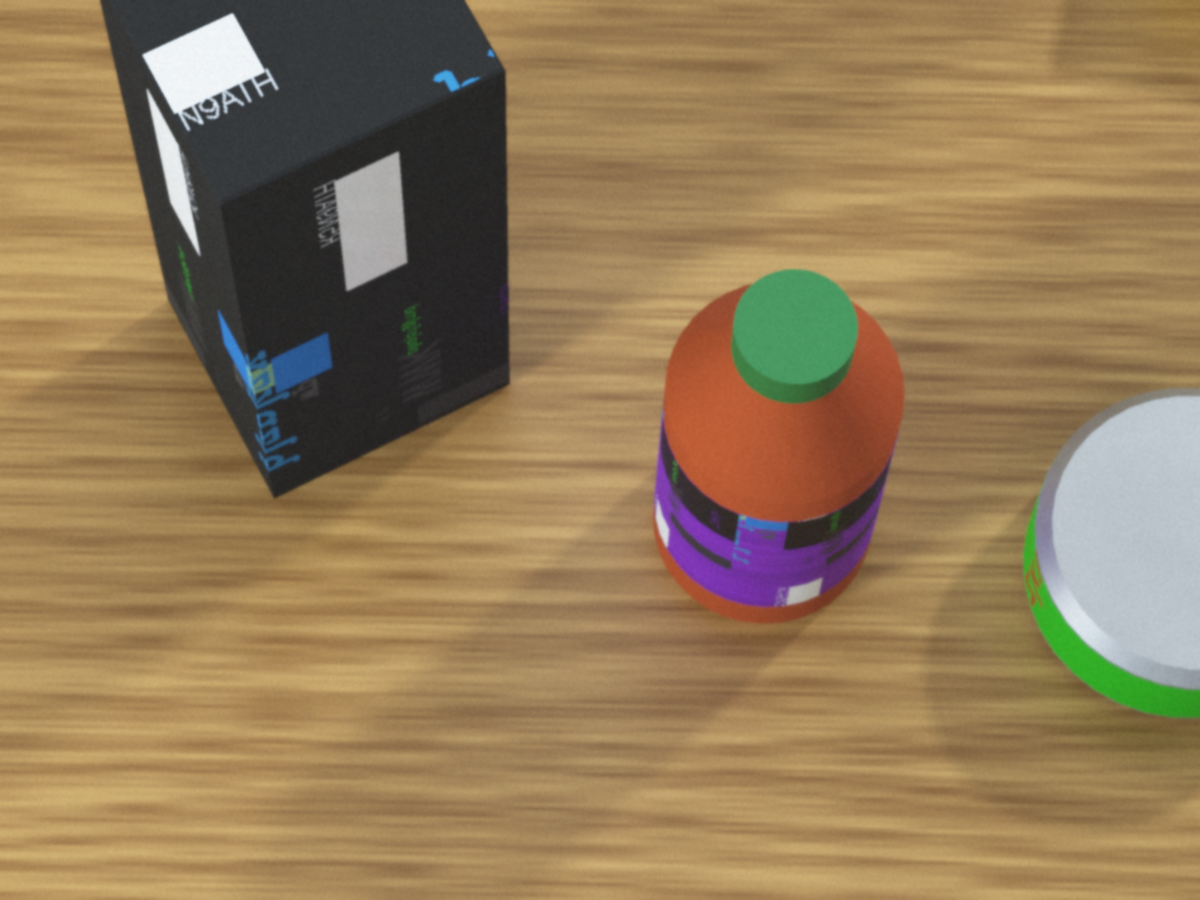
Are the camera and the bottle at (775, 447) separated by more than 600 mm?
Yes
From where this photo was taken, how far away is the box at (324, 211)? Give it in mm.
The depth is 894 mm.
What's the z-distance of the surface at (804, 325) from the camera? Give it in mm.
About 917 mm from the camera.
i need the depth for the surface at (623, 380)
Give it in mm.
I'd estimate 1060 mm.
Let me know the depth of the surface at (891, 719). Give it in mm.
It's 1027 mm away.
What distance separates the surface at (347, 814) from the camera? Give it in mm.
Approximately 1015 mm.
Compute the depth of the surface at (694, 446) in camera coordinates. Give it in mm.
947 mm, roughly.
